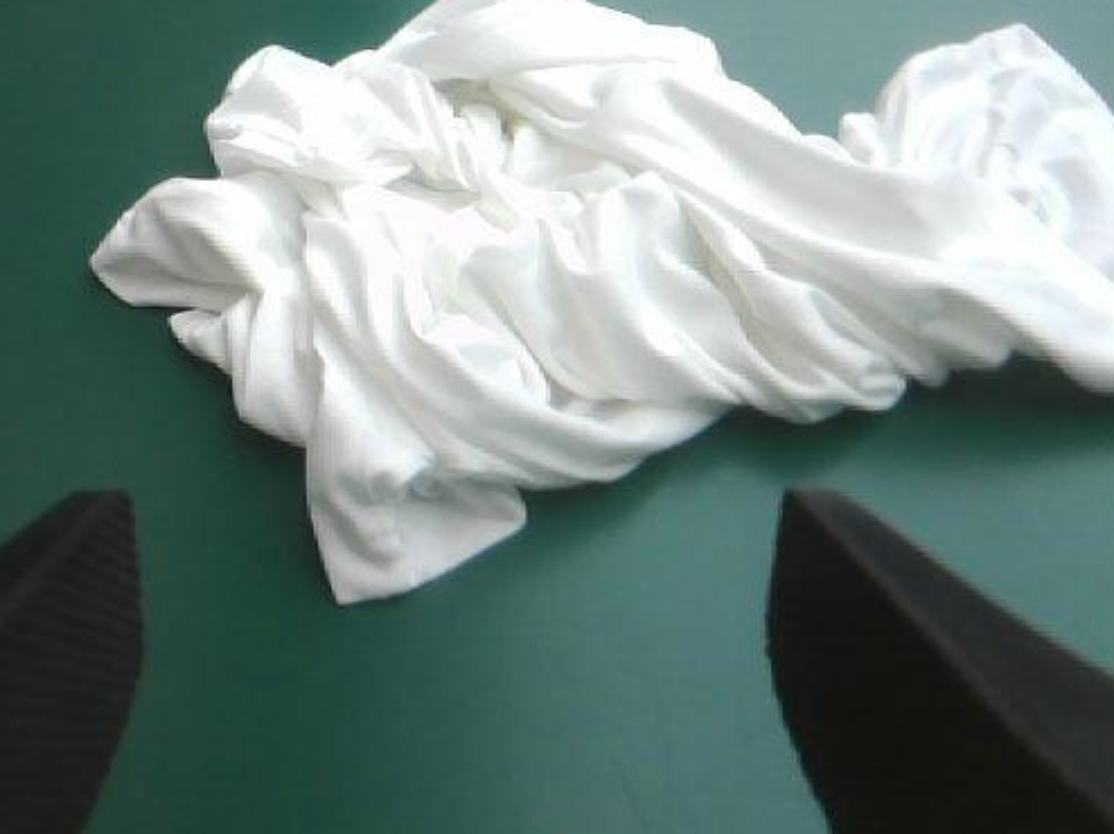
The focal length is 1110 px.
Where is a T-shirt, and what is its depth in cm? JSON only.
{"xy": [641, 260], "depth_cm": 34.6}
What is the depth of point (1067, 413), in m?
0.349
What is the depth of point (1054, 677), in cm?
8.1
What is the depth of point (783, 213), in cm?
36.2
